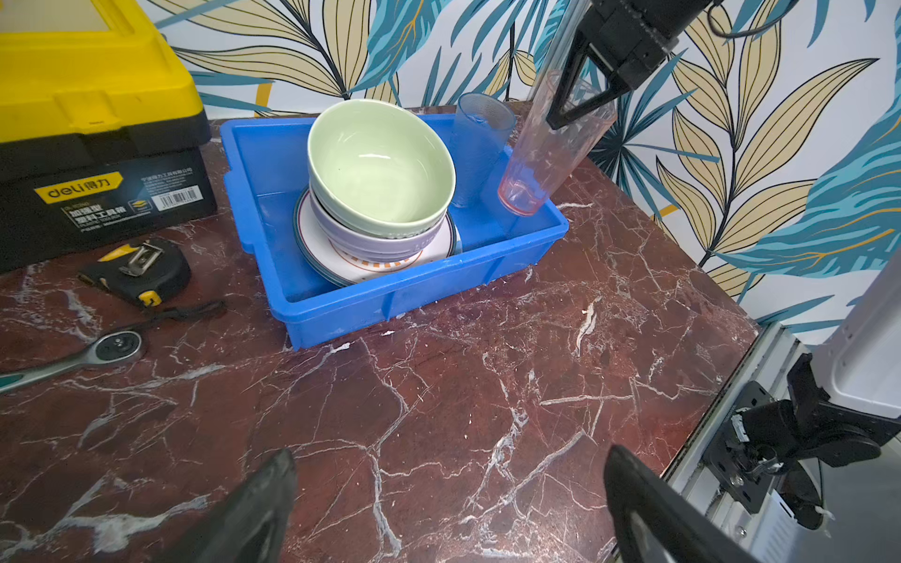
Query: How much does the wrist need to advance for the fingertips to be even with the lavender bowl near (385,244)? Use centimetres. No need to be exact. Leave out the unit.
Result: 24
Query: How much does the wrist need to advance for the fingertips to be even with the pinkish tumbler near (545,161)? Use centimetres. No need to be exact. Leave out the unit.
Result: 30
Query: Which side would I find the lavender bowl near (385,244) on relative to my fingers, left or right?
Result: left
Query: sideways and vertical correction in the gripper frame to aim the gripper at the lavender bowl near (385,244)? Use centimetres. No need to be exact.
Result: 6 left, 3 down
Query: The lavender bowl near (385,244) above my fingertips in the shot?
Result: yes
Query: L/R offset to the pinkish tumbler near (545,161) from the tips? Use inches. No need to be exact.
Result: 4 right
